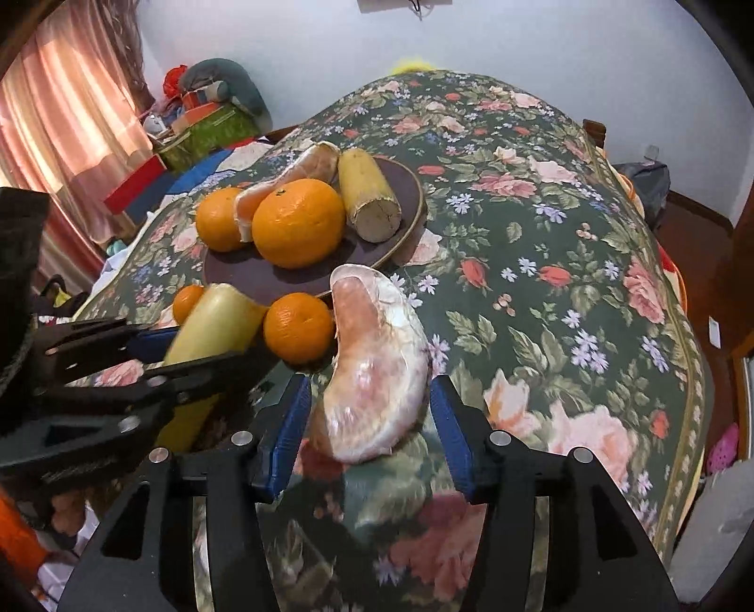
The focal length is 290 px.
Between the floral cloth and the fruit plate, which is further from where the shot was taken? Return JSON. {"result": "fruit plate"}
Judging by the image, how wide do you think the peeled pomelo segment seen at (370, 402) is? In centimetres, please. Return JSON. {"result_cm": 3.8}
